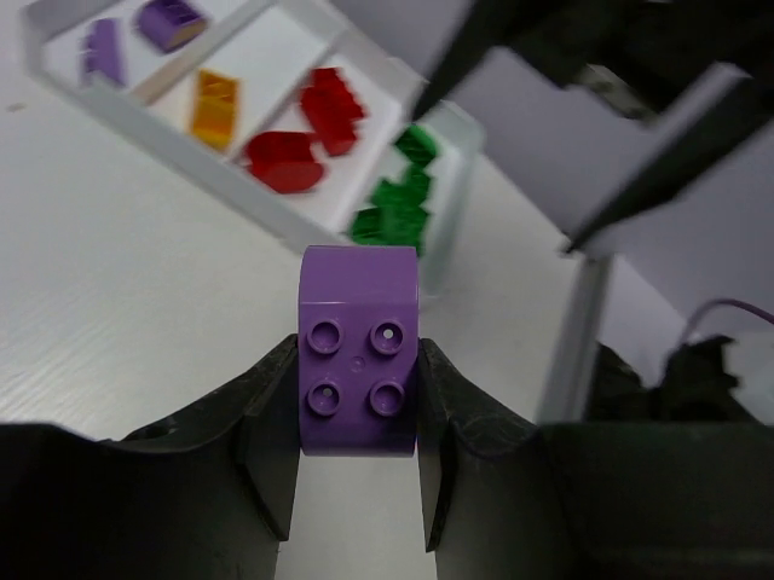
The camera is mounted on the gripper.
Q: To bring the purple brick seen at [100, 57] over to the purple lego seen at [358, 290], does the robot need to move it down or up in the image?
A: down
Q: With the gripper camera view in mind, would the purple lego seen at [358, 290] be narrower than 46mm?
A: Yes
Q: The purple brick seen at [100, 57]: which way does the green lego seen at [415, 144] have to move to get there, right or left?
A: left
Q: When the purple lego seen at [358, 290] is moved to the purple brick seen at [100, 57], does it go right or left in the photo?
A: left
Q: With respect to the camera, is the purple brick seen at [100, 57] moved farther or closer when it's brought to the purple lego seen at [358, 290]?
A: closer
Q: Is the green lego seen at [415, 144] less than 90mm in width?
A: Yes
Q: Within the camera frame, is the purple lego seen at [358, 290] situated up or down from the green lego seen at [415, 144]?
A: down
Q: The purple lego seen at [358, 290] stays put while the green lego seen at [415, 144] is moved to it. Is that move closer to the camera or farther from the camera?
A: closer
